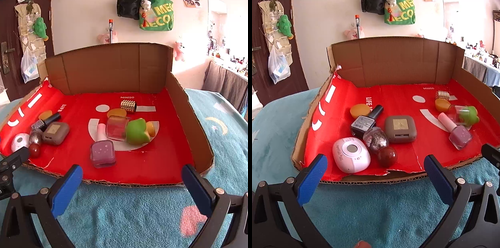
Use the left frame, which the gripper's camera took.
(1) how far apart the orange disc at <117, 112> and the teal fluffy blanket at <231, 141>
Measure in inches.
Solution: 9.9 in.
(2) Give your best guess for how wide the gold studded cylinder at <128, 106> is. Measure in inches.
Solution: 1.4 in.
